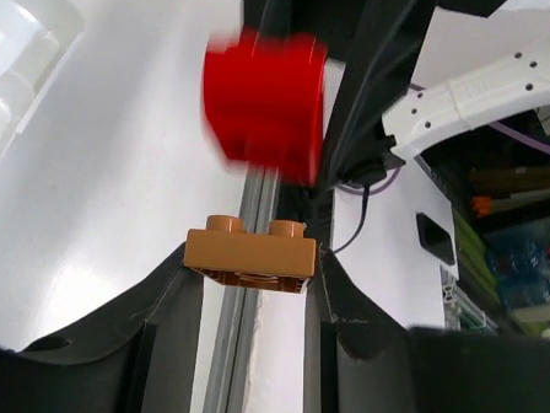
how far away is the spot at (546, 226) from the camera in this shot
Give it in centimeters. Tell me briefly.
The depth of the spot at (546, 226) is 433.4 cm.
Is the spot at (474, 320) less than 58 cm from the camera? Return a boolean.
False
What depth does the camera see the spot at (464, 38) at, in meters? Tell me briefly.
Relative to the camera, the spot at (464, 38) sits at a depth of 0.786 m.
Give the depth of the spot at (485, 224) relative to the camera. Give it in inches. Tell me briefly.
The camera is separated from the spot at (485, 224) by 176.3 in.
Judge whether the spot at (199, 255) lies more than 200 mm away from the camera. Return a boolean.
False
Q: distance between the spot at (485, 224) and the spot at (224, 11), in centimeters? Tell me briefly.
Measured point to point, the spot at (485, 224) and the spot at (224, 11) are 435.1 cm apart.
